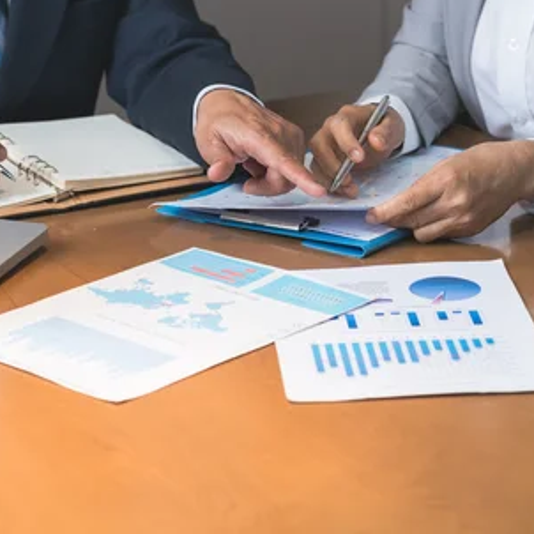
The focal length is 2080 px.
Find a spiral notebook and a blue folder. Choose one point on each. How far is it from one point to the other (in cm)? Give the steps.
Spiral notebook: at (78, 165), depth ≈ 198.9 cm
Blue folder: at (303, 234), depth ≈ 185.3 cm
Difference across the image ≈ 22.5 cm
Depth difference = 198.9 − 185.3 = 13.6 cm
Total distance = √(difference across the image² + depth difference²) = √(22.5² + 13.6²) = 26.3 cm
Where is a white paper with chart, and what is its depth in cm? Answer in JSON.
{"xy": [152, 324], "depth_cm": 167.9}
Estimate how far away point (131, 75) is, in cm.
225.3
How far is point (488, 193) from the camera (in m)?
1.846
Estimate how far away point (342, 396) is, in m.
1.557
